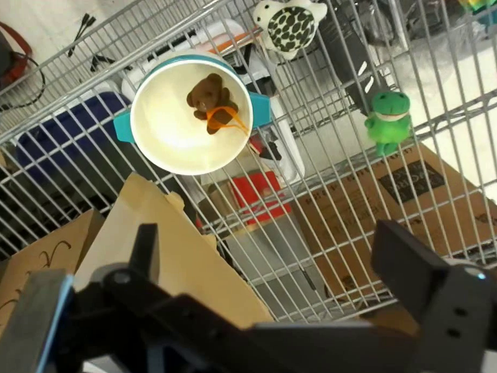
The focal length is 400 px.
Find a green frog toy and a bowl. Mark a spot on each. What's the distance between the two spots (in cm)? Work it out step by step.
Green frog toy: pixel (388, 121), depth ~ 42.9 cm
Bowl: pixel (162, 121), depth ~ 43.6 cm
Difference across the image ~ 24.5 cm
Depth difference = 43.6 - 42.9 = 0.7 cm
Total distance = sqrt(difference across the image**2 + depth difference**2) = sqrt(24.5**2 + 0.7**2) = 24.5 cm
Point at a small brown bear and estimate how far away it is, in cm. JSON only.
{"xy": [209, 97], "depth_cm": 41.5}
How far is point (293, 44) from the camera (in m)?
0.39
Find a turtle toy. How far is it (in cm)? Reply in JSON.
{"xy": [288, 30], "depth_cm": 38.3}
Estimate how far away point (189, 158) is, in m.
0.45
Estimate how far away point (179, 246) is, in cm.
50.5
